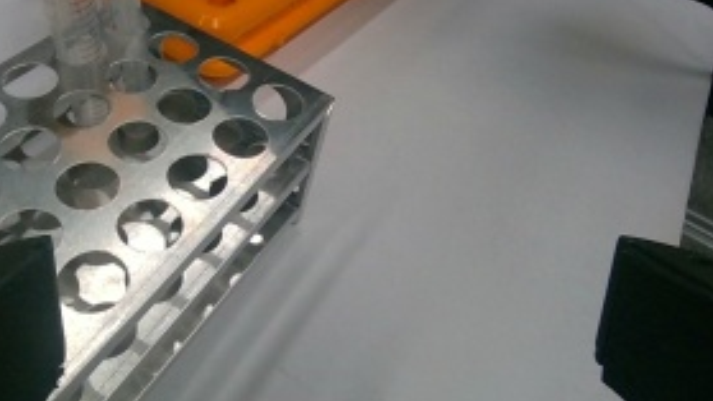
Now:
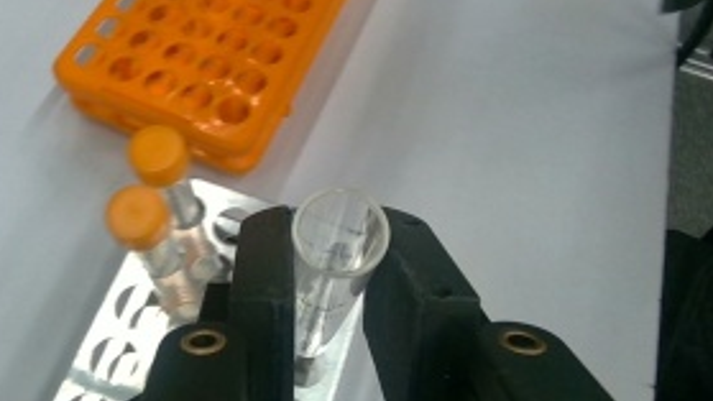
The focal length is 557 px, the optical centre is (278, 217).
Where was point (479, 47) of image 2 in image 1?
[494, 52]
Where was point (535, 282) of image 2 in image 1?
[512, 263]
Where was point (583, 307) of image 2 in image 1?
[566, 303]
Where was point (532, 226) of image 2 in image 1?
[520, 211]
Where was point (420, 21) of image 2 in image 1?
[438, 19]
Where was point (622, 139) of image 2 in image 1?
[634, 162]
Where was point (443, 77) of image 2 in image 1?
[451, 66]
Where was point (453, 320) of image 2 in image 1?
on the gripper
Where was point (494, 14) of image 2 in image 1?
[516, 32]
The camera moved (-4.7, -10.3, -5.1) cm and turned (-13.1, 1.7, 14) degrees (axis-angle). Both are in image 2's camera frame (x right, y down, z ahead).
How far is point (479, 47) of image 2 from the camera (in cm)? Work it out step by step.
In image 1: (494, 52)
Lens distortion: small
With the camera's turn undone = (494, 52) rotated by (13.1, -1.7, -14) degrees = (431, -148)
Parallax in y = -148 - 47 = -195 px
Pixels from centre = -148 - 217 = -365 px
Depth = (focal length · move down - pixels from centre · move ahead) / parallax = (557 · (-10.3) - (-365) · (-5.1)) / (-195) = (-5737.1 - 1861.5) / (-195) = -7598.6 / (-195) = 39.0 cm
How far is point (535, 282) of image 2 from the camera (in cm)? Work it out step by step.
In image 1: (512, 263)
Lens distortion: small
With the camera's turn undone = (512, 263) rotated by (13.1, -1.7, -14) degrees = (486, 80)
Parallax in y = 80 - 282 = -202 px
Pixels from centre = 80 - 217 = -137 px
Depth = (focal length · move down - pixels from centre · move ahead) / parallax = (557 · (-10.3) - (-137) · (-5.1)) / (-202) = (-5737.1 - 698.7) / (-202) = -6435.8 / (-202) = 31.9 cm
